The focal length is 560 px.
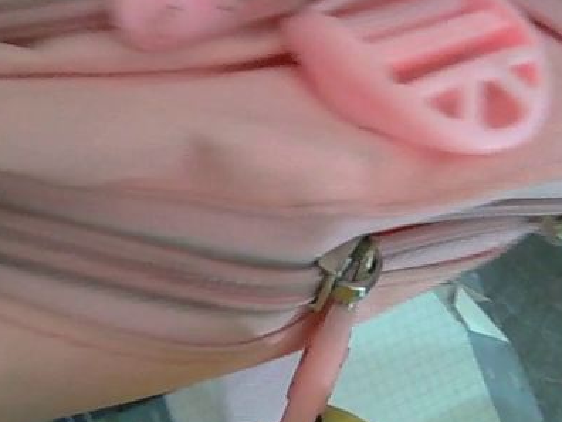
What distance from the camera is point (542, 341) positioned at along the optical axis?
238mm

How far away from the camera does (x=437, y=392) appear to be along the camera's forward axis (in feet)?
0.66

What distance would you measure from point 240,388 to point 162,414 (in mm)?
27

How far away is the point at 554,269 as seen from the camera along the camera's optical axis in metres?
0.25

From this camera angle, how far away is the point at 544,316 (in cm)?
24.1

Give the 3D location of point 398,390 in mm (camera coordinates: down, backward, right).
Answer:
(64, -198, 42)

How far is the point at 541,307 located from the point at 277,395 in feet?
0.42

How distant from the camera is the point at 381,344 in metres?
0.20

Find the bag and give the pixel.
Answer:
(39, 165)

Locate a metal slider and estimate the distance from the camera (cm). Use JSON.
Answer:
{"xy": [348, 277], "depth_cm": 7.8}

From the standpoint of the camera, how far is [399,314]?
204 millimetres

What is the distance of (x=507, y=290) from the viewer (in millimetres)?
239

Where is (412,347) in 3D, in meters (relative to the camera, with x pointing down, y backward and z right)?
(0.050, -0.203, 0.048)

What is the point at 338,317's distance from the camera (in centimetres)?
8.0

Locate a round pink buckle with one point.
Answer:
(422,63)
